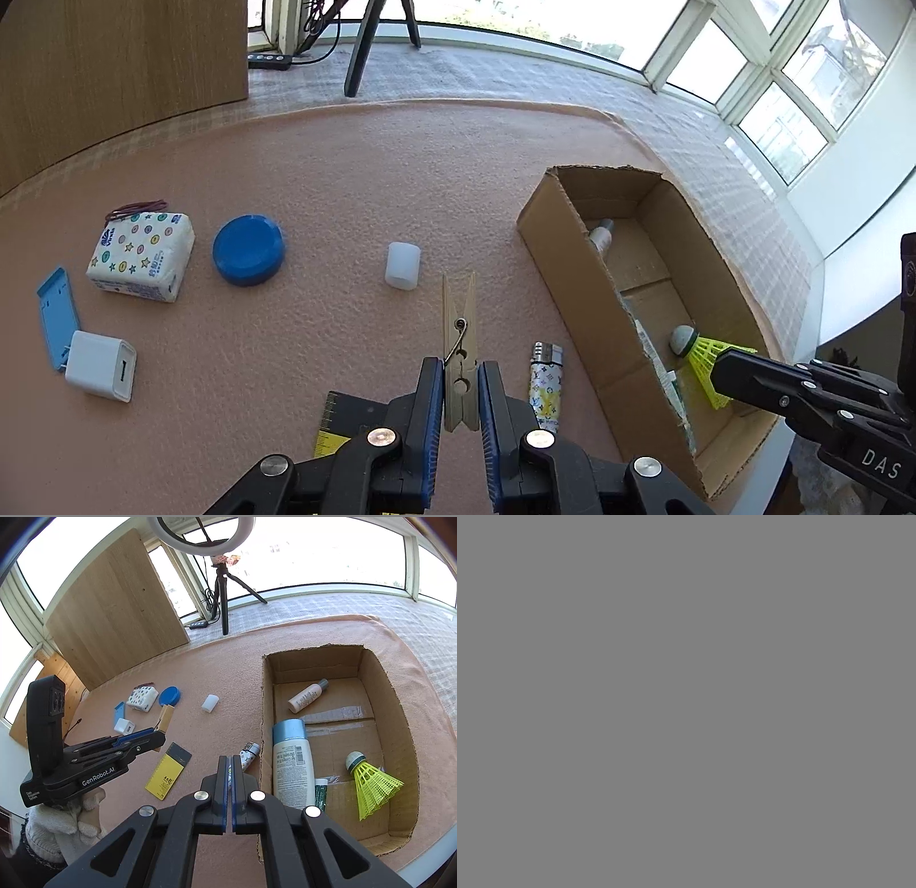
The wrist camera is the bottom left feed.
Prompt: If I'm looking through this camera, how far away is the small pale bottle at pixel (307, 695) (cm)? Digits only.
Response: 22.7

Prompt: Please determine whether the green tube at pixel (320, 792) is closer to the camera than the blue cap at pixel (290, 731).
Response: yes

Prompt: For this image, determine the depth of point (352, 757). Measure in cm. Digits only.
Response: 16.3

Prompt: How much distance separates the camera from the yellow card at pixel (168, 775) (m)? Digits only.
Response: 0.262

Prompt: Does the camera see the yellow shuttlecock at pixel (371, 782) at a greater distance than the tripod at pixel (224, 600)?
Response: no

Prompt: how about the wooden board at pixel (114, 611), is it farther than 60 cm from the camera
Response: no

